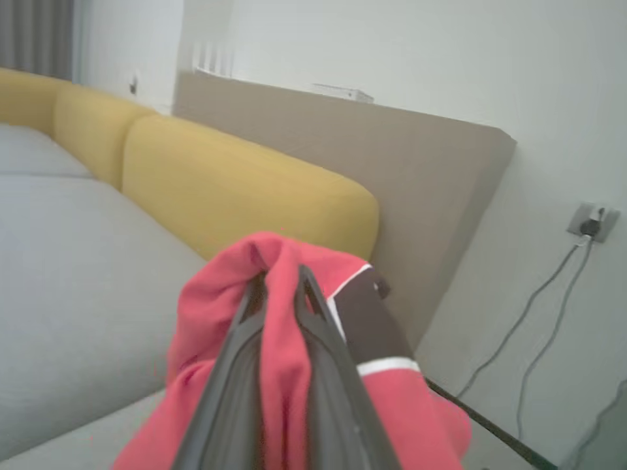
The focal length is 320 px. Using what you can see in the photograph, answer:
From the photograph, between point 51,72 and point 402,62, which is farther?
point 51,72

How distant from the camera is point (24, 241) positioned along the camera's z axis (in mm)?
694

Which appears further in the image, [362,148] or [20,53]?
[20,53]

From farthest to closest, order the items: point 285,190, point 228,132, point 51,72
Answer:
point 51,72 → point 228,132 → point 285,190

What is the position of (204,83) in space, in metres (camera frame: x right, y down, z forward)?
(-0.517, -0.717, 1.485)

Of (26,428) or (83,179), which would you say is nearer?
(26,428)

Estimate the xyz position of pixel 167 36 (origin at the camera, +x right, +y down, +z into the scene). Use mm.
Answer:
(-765, -1050, 1626)

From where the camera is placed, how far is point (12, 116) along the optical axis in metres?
1.849

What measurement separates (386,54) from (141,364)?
125.8cm

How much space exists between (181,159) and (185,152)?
30 mm

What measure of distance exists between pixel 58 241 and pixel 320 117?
0.856 m

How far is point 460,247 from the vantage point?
0.986 m

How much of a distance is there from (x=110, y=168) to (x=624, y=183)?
1842mm

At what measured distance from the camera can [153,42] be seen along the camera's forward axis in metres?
1.726

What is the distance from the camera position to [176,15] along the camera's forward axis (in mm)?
1565

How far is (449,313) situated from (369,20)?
1.110m

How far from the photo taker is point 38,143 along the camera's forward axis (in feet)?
5.140

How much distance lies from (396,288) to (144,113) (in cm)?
133.1

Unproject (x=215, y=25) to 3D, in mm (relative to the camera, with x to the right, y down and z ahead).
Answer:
(-515, -1102, 1653)

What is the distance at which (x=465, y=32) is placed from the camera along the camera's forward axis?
1047 millimetres

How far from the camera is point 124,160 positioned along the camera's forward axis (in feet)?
4.473

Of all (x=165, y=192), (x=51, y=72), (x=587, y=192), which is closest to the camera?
(x=587, y=192)

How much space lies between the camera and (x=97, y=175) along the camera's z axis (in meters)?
1.510
